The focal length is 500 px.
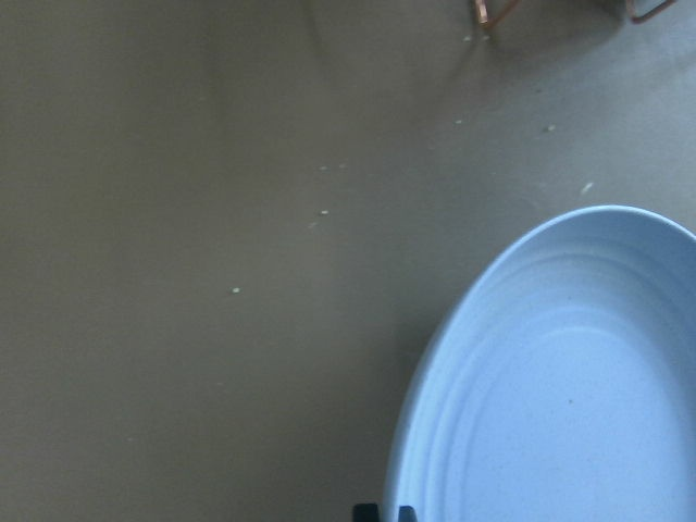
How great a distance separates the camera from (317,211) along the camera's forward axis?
243 millimetres

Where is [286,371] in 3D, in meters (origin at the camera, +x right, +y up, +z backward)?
(-0.028, -0.050, -0.233)

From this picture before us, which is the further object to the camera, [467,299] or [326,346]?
[326,346]

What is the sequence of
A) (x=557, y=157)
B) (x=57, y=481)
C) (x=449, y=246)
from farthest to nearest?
(x=557, y=157) → (x=449, y=246) → (x=57, y=481)

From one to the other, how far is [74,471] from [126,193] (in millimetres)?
118

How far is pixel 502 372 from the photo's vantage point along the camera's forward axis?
0.205 metres

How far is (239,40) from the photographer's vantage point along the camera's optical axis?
23.9 cm

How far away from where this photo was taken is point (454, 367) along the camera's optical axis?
0.632 feet

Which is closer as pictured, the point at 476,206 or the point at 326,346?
the point at 326,346

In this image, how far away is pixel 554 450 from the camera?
21.0 centimetres

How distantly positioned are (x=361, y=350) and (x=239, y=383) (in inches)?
2.31

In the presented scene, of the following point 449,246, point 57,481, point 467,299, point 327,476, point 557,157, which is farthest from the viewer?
point 557,157

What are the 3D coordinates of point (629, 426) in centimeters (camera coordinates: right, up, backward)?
(12.6, -7.3, -22.5)

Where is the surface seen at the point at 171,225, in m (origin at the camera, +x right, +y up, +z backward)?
(-0.078, 0.017, -0.224)

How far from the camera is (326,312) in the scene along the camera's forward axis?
240mm

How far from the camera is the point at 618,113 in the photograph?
0.978 feet

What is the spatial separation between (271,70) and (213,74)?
27mm

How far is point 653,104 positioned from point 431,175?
0.158 metres

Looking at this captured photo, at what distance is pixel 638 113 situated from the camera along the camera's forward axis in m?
0.303

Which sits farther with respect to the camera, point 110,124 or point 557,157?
point 557,157

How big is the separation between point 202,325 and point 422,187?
0.127 metres

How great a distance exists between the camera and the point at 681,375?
0.775 ft

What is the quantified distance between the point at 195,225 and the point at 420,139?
0.397 feet
